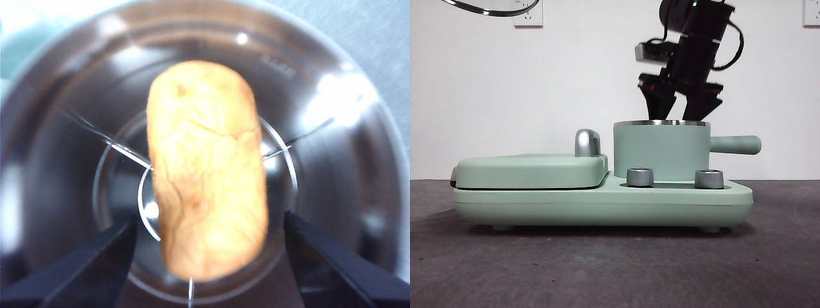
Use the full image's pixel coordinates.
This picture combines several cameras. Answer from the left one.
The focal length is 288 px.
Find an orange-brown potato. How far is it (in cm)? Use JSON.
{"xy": [206, 169], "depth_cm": 10.7}
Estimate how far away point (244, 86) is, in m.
0.120
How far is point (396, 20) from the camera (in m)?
0.257
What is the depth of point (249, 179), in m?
0.108
